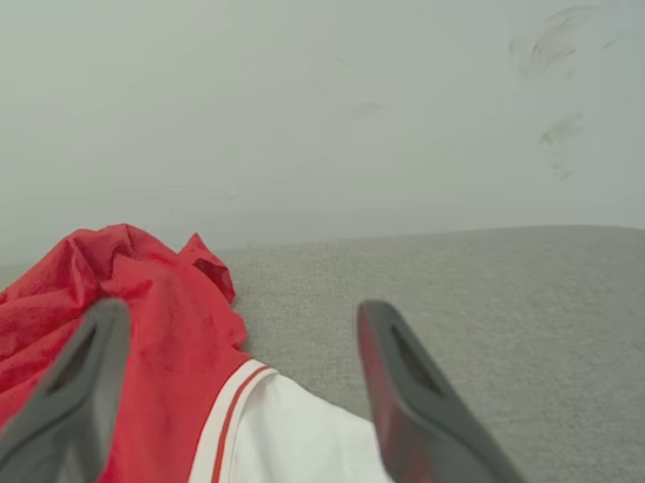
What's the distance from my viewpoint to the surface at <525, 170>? 68 cm
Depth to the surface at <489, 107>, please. 65 cm
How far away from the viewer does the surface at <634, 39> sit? 63 cm
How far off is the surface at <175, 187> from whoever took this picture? 66 cm
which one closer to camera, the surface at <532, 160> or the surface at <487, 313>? The surface at <487, 313>
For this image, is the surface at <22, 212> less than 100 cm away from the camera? Yes
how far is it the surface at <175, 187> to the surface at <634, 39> 50 cm
